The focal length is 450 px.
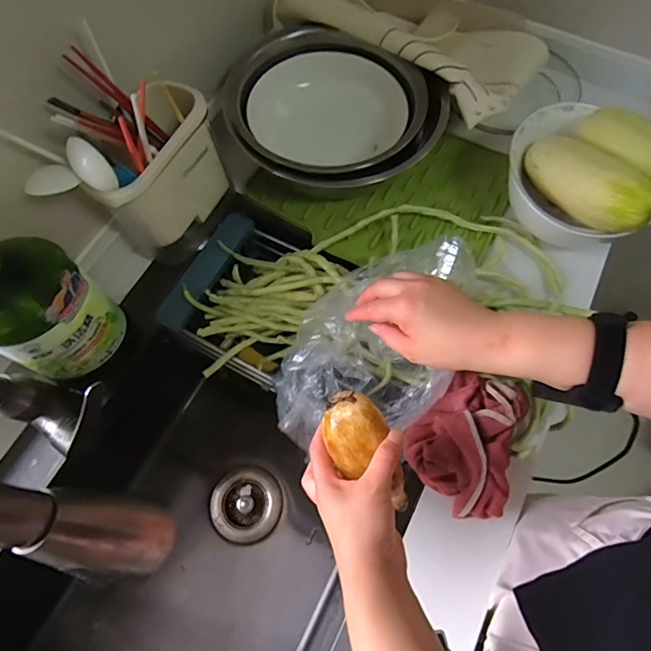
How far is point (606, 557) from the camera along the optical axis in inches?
13.83

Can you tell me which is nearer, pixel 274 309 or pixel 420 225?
pixel 274 309

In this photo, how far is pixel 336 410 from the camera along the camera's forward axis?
15.86 inches

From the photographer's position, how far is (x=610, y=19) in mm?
691

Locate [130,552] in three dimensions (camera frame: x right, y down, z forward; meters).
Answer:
(-0.118, 0.137, 0.273)

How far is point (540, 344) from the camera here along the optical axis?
366 mm

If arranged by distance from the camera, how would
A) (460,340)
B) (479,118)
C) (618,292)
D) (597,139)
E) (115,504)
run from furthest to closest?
(618,292)
(479,118)
(597,139)
(460,340)
(115,504)

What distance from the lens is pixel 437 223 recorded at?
64.4cm

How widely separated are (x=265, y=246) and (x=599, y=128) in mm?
468

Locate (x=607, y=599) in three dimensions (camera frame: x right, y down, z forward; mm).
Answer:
(202, 196, 324)

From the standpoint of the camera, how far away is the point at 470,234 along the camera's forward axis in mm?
642

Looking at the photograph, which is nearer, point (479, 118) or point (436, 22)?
point (479, 118)

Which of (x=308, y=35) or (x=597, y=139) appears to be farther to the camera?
(x=308, y=35)

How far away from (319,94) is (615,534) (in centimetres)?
63.8

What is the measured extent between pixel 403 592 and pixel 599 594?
14.3cm

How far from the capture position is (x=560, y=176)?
54.8 centimetres

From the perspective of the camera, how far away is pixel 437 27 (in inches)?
29.18

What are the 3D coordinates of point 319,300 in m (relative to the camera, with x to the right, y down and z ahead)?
(-0.008, -0.032, 0.585)

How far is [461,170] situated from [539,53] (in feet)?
0.761

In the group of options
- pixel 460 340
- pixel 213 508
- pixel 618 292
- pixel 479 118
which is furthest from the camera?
pixel 618 292

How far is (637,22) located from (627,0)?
0.140ft

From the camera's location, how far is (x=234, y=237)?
0.650 metres

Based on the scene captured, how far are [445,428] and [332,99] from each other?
1.618 feet
